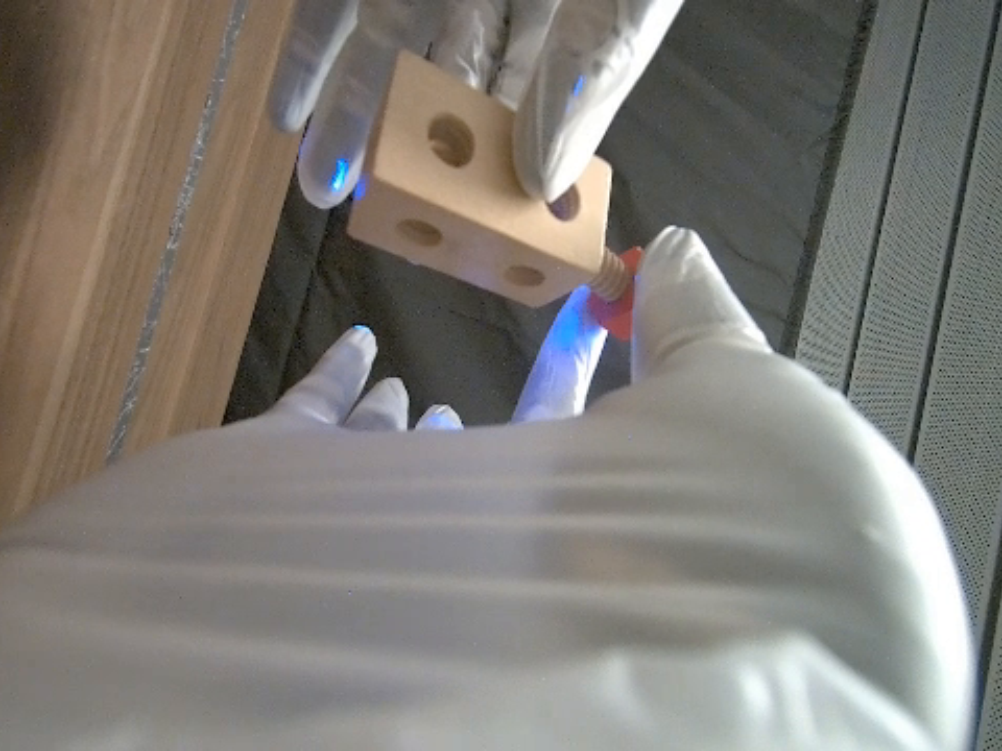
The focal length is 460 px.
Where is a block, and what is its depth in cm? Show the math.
Pixel: (481, 186)
Endpoints: (373, 143), (603, 232)
Size in pixels = sqrt((603 - 373)^2 + (232 - 143)^2) = 247 px
Real size: about 6.2 cm
Distance = focal length * real size / size in pixels = 460 * 6.2 / 247 = 11.5 cm
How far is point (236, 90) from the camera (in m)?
0.338
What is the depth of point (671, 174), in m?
0.720
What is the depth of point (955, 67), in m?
1.408
